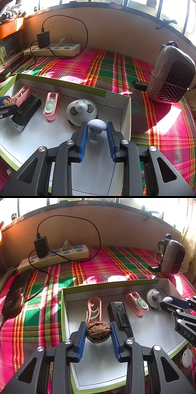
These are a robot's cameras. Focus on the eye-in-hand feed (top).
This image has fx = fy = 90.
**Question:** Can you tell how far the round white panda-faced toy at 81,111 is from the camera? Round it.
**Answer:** 12 centimeters.

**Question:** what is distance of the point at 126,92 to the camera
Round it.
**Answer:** 20 centimeters.

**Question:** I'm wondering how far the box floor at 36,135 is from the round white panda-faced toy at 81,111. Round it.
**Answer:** 8 centimeters.

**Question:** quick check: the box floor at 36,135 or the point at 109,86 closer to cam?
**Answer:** The box floor at 36,135.

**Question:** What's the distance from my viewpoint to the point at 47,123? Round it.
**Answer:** 12 centimeters.

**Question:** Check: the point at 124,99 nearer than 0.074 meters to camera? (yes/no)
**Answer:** No.

